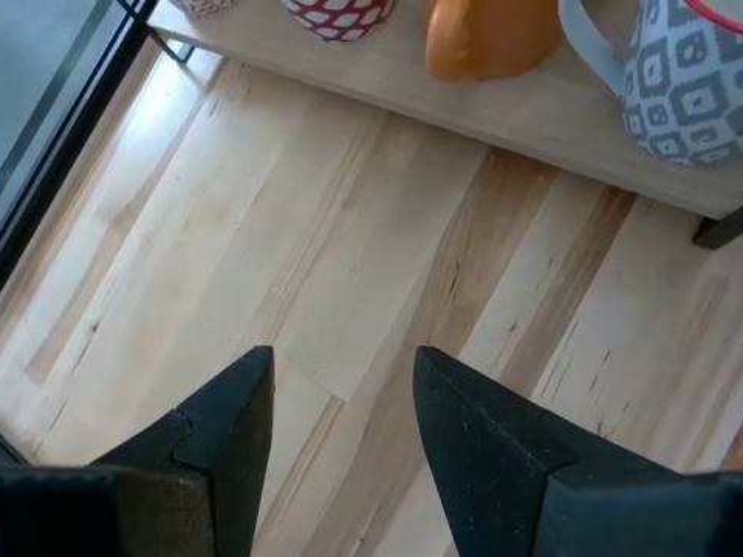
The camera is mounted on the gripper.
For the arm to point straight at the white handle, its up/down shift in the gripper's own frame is 0.079 m up.
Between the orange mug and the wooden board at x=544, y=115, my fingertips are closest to the orange mug.
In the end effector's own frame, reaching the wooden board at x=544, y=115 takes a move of 0.118 m right, 0.049 m up and 0.187 m forward.
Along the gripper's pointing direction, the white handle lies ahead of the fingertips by 0.138 m.
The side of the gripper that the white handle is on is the right.
